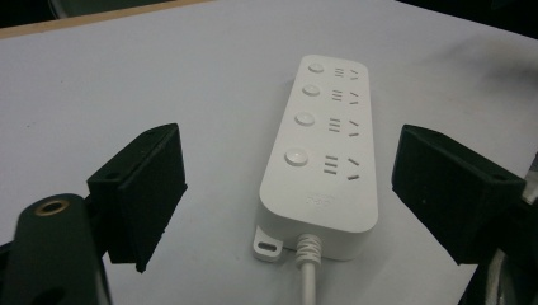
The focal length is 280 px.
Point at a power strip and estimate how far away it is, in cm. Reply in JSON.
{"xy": [319, 189], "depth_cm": 15.9}
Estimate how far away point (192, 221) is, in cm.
17.3
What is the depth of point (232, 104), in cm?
26.8
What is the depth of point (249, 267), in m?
0.155
